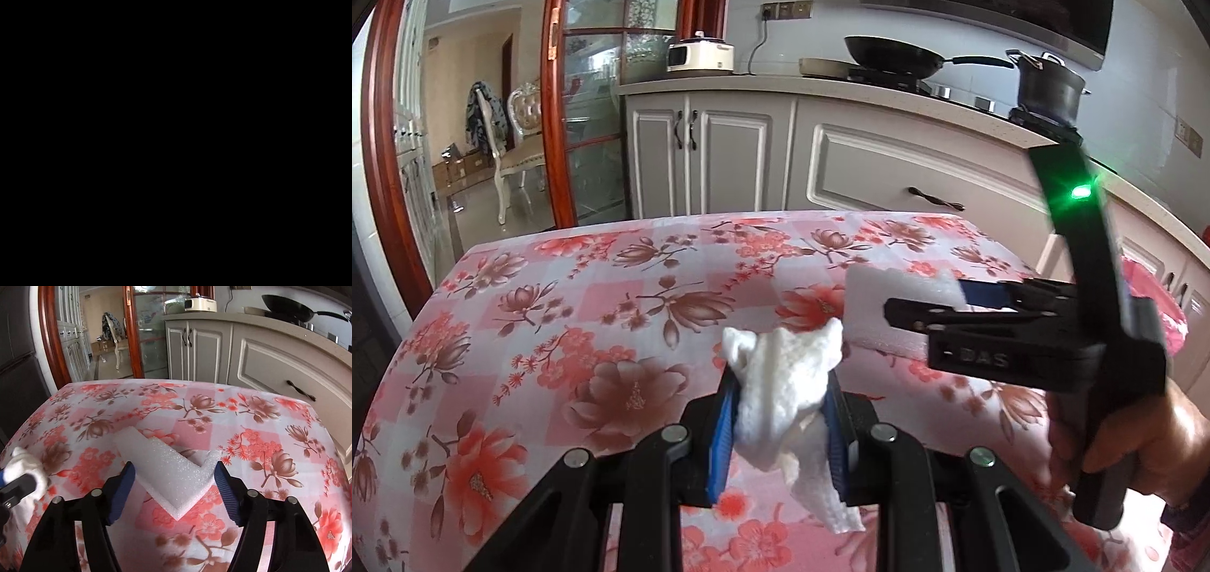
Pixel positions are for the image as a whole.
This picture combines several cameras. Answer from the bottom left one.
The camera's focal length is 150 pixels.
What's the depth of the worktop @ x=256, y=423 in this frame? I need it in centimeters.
The depth is 21.8 centimeters.

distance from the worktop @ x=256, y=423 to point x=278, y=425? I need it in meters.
Estimated: 0.048 meters.

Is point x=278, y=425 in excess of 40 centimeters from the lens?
no

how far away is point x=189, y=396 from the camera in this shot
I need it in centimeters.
Estimated at 28.1 centimeters.

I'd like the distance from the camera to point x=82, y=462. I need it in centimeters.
17.1 centimeters from the camera.

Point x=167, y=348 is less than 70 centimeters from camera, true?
no

